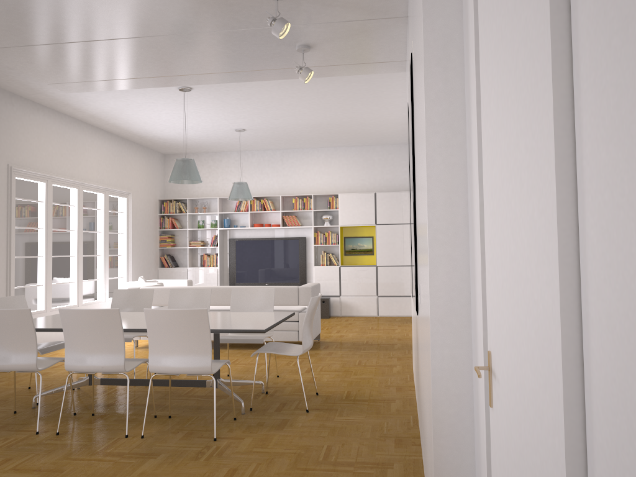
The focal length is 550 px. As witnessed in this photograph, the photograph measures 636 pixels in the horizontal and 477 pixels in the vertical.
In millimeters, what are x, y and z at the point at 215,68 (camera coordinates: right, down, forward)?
(-1122, -1728, 6009)

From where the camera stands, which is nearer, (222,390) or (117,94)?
(222,390)

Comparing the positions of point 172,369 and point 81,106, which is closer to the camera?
point 172,369

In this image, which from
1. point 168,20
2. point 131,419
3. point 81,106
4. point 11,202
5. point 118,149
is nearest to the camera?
point 131,419

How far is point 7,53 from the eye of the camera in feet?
17.9

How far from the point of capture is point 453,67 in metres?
2.26

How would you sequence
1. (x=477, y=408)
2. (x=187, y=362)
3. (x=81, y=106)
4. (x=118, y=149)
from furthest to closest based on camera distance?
(x=118, y=149) → (x=81, y=106) → (x=187, y=362) → (x=477, y=408)

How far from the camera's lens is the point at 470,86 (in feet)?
6.83

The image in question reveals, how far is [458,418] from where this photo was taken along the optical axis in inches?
86.5

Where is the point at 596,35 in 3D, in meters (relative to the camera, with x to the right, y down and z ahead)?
(0.39, -0.27, 0.77)

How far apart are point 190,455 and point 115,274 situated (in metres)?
7.09

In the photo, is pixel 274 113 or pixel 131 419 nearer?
pixel 131 419

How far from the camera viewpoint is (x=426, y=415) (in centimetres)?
277

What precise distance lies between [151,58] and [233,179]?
20.7 ft

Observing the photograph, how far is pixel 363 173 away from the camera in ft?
37.7

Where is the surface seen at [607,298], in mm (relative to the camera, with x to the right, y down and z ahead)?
(392, 97, 746)

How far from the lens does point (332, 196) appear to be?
11.3m

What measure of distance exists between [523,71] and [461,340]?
1.35 metres

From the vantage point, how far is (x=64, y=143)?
8.51 m

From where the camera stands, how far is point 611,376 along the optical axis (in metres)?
0.74

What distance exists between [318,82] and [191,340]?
168 inches

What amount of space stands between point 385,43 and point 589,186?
4.88m

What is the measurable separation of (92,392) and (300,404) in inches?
67.4
